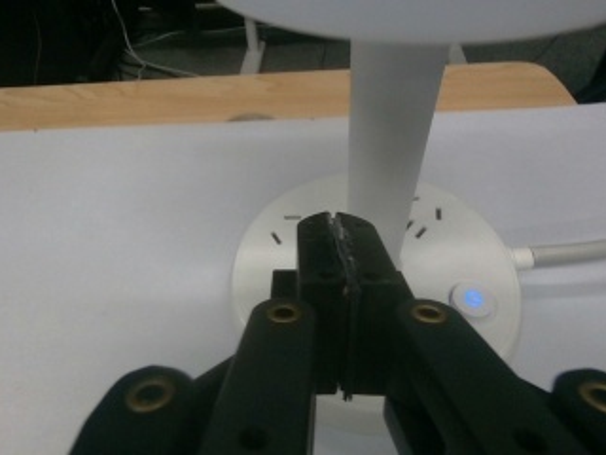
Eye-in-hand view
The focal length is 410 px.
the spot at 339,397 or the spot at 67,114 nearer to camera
spot at 339,397
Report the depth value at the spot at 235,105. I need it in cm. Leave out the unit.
34.2
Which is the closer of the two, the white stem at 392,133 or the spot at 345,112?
white stem at 392,133
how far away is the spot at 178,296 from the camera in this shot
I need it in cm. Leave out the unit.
19.9
